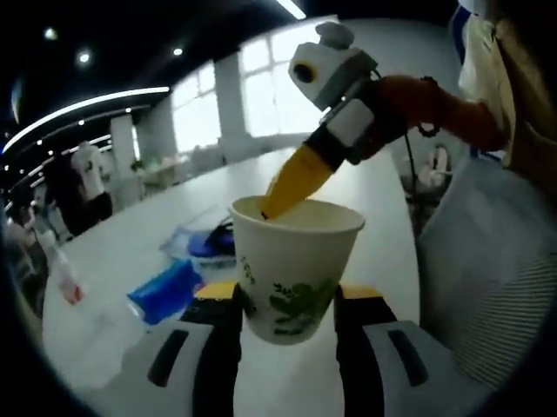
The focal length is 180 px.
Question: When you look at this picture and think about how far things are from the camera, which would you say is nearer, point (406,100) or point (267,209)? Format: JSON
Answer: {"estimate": "point (267,209)"}

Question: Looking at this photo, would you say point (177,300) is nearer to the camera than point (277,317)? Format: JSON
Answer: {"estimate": false}

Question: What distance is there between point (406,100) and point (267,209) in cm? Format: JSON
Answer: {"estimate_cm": 17.1}

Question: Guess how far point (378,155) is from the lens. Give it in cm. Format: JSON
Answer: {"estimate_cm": 115.6}

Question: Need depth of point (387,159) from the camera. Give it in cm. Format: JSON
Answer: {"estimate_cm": 102.1}

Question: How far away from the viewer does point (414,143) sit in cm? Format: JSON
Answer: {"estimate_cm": 168.7}

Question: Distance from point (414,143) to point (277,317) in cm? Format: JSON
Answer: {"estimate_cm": 233.3}

